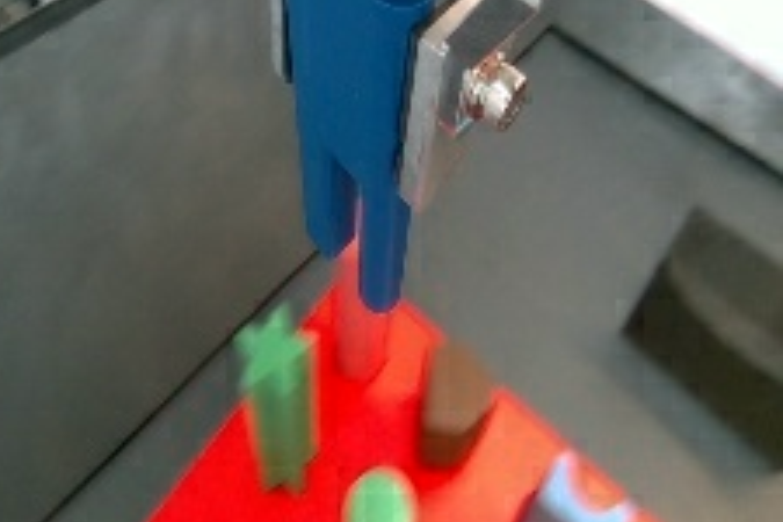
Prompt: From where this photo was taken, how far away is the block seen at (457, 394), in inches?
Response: 11.7 inches

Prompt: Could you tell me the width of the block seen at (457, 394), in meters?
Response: 0.037 meters

